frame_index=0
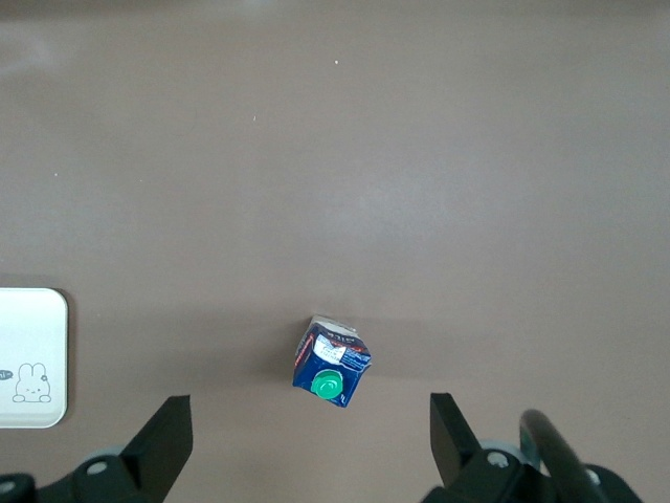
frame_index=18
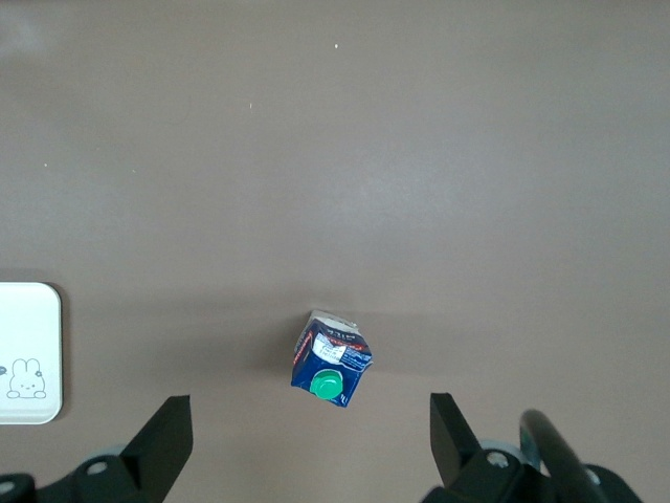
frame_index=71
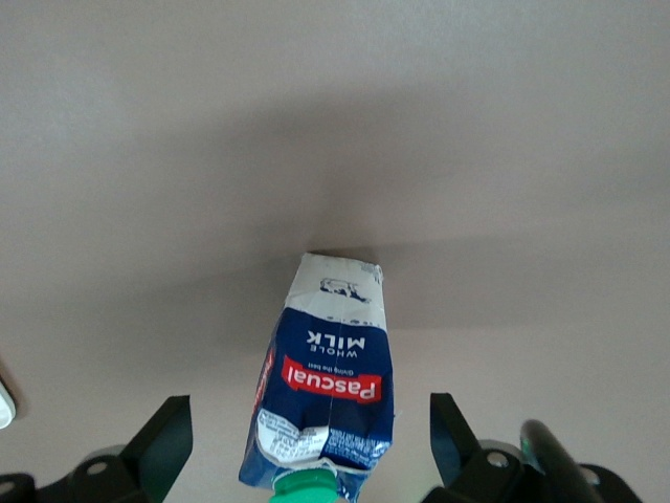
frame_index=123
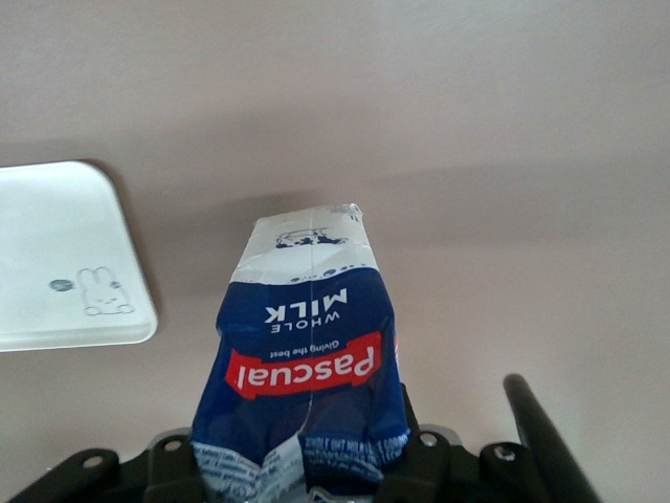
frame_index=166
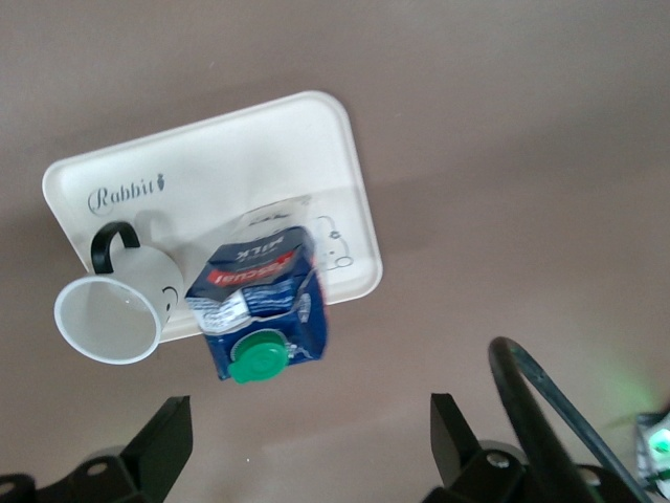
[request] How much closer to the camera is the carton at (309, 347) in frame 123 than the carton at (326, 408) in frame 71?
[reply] 0.07 metres.
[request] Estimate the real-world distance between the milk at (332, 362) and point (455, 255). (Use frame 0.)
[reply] Approx. 0.30 metres.
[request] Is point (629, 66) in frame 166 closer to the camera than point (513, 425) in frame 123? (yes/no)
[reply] Yes.
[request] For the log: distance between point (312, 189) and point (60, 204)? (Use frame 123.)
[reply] Approx. 0.26 metres.
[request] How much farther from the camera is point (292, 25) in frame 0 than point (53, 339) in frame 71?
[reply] 0.19 metres.
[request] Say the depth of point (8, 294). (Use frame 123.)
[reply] Approx. 0.47 metres.
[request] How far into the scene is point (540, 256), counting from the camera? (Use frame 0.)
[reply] Approx. 0.64 metres.
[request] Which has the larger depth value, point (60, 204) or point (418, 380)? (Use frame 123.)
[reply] Point (418, 380).
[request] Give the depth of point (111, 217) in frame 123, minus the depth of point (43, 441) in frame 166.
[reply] -0.14 metres.
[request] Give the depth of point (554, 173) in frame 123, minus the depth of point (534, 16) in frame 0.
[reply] -0.24 metres.
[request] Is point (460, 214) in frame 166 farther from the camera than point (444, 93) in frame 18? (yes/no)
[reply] No.
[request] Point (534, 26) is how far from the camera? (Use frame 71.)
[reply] Approx. 0.28 metres.
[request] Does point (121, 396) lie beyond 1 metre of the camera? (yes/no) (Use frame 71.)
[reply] No.
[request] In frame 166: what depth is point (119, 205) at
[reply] Approx. 0.41 metres.
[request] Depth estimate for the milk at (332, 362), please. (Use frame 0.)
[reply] Approx. 0.44 metres.
